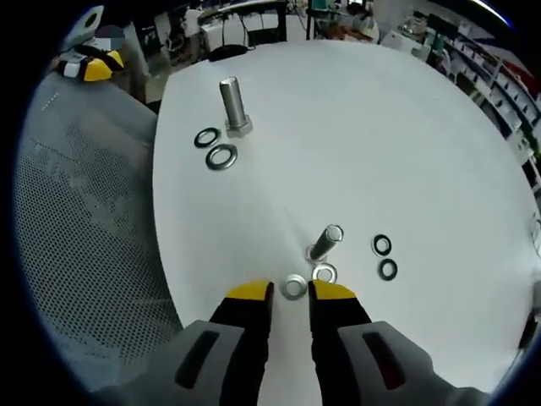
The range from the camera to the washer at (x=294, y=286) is 12.5 centimeters.
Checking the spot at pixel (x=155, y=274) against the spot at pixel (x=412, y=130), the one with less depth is the spot at pixel (x=155, y=274).
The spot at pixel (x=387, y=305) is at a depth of 11.2 centimeters.
